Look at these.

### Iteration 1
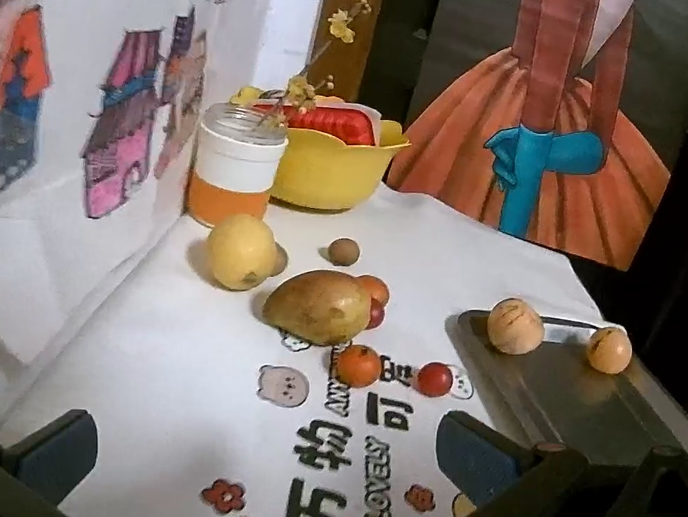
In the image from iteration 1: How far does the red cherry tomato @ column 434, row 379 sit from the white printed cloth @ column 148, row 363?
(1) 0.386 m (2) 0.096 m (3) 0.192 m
3
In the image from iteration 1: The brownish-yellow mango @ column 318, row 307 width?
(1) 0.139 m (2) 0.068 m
2

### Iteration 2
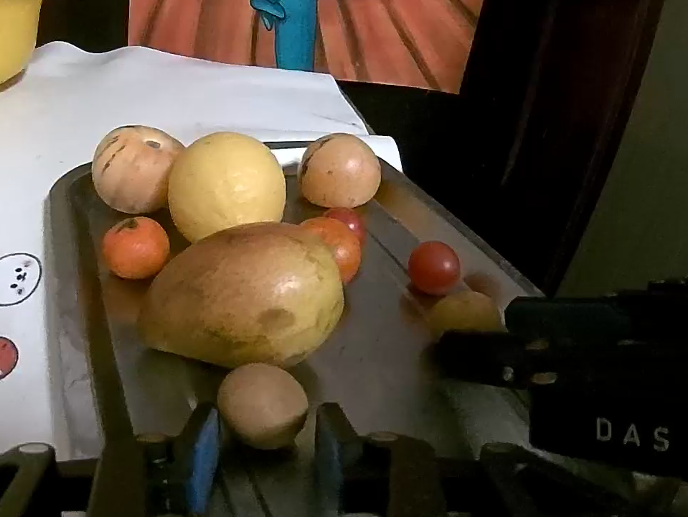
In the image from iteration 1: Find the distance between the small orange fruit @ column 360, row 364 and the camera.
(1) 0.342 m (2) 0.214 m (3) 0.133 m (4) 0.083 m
1
